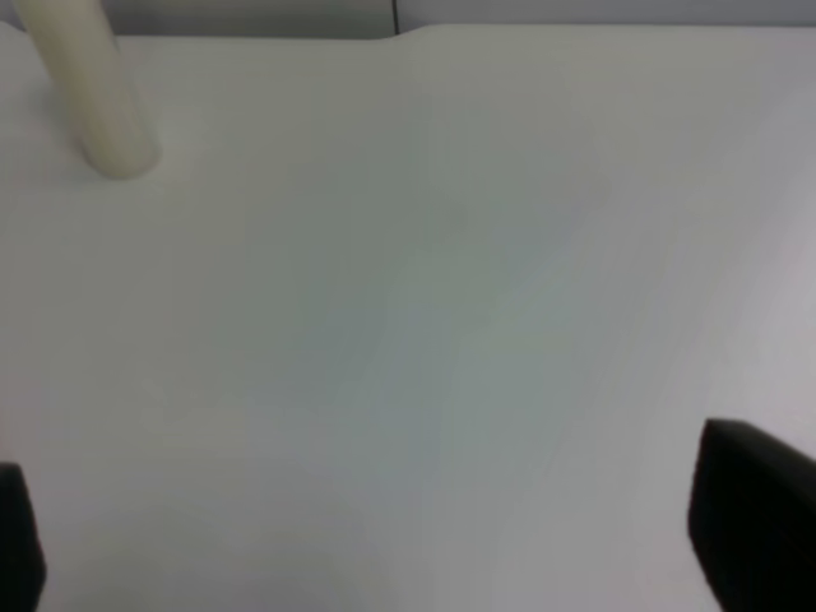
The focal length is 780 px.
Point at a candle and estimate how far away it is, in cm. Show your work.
Pixel: (88, 88)
Opposite edges: (60, 94), (123, 65)
Span in the image = √((123 − 60)² + (94 − 65)²) = 69 px
Actual span ≈ 3.6 cm
Distance = focal length × actual span ÷ span in the image = 780 × 3.6 ÷ 69 = 40.7 cm
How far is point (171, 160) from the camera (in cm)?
47.6
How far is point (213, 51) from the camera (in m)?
0.54
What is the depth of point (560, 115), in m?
0.49
